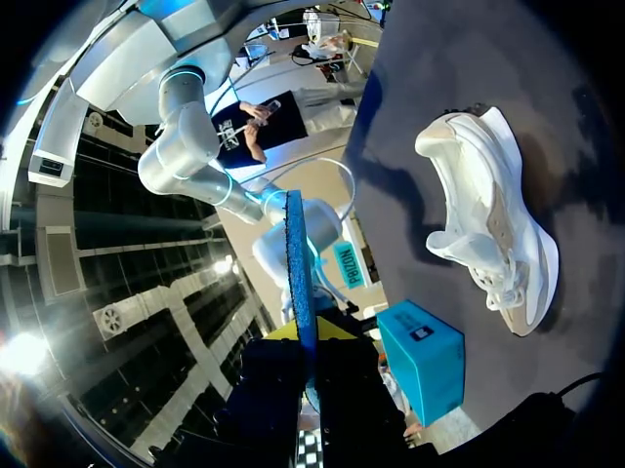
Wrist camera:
Identify the one closer to the camera: point column 336, row 252 or point column 216, row 199. Answer: Should be point column 216, row 199.
Identify the one closer to the camera: point column 305, row 291 or point column 237, row 231. Answer: Should be point column 305, row 291.
Identify the one closer to the camera: point column 450, row 99 or point column 193, row 128. Answer: Should be point column 450, row 99.
